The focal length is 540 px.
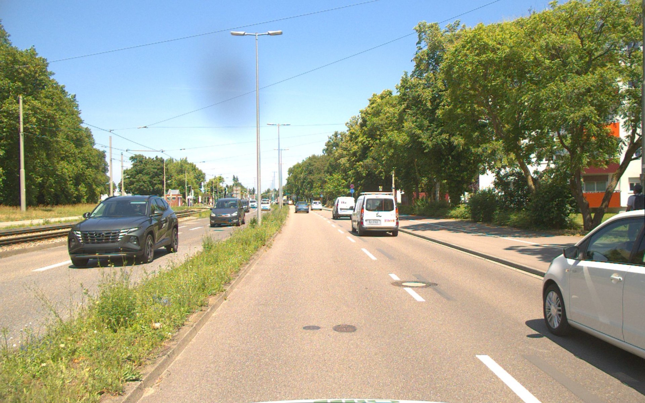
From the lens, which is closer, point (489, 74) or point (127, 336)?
point (127, 336)

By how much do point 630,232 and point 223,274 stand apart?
6.42 m

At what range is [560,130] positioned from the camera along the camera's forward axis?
70.5 feet

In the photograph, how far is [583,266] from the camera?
5.87 m

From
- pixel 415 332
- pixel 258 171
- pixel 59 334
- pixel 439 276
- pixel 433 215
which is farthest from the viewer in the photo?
pixel 433 215

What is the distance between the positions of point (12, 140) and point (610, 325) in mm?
60533

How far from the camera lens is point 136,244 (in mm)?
13549

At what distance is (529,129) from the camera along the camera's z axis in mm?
23112

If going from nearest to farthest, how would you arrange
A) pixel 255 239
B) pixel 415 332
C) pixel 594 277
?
pixel 594 277 → pixel 415 332 → pixel 255 239

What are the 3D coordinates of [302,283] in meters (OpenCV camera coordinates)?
(-0.46, 1.50, 10.01)

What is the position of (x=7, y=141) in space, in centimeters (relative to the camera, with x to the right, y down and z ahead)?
(-2997, -505, 5078)

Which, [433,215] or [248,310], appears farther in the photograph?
[433,215]

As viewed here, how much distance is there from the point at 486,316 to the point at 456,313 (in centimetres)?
40

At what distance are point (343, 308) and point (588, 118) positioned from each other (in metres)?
15.1

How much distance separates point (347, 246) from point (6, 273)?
32.6ft

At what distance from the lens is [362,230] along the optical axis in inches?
906

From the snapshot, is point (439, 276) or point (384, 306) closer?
point (384, 306)

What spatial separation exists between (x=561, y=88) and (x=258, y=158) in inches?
498

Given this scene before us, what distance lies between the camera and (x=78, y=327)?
5609 mm

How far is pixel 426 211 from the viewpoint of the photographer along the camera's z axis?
45360 mm

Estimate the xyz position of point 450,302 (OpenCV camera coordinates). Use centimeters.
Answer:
(186, 151, 826)

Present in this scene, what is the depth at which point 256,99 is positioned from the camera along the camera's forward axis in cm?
2450

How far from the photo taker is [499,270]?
11.9 meters
